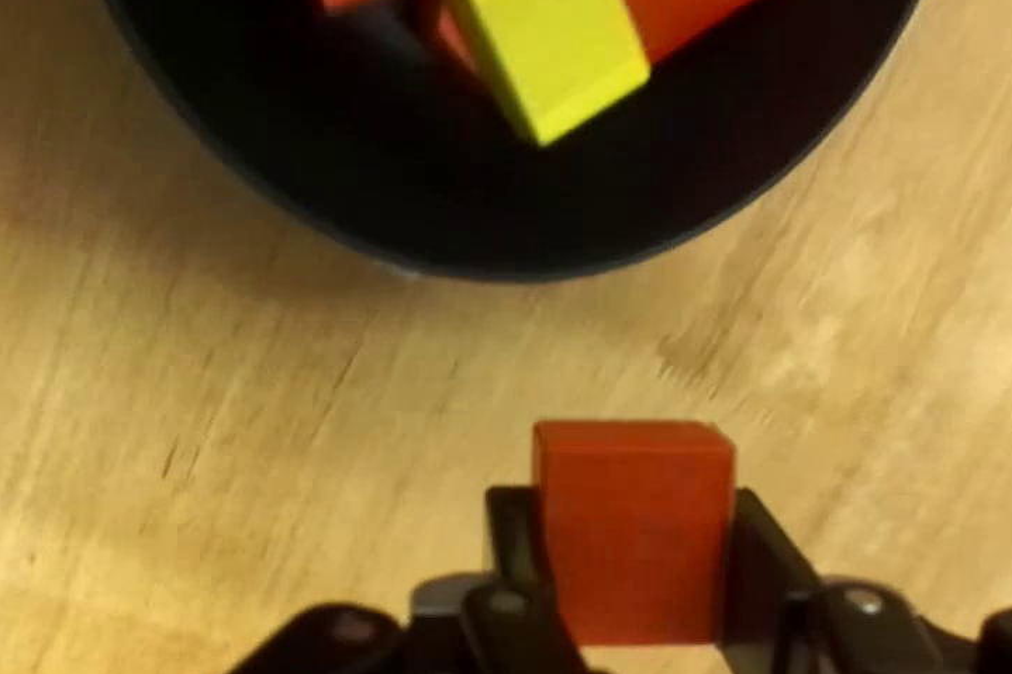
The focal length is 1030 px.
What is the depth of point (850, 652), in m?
0.115
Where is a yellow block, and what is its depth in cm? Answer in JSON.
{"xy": [544, 21], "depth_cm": 21.1}
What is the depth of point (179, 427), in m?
0.284
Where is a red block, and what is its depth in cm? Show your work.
Position in the image: (632, 476)
Edge pixels: (544, 533), (726, 533)
Size in pixels = 726 - 544 = 182 px
True size ≈ 2.7 cm
Distance = focal length × true size / size in pixels = 1030 × 2.7 / 182 = 15.3 cm
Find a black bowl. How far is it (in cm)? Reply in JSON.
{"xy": [351, 124], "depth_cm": 24.5}
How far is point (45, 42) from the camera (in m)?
0.241
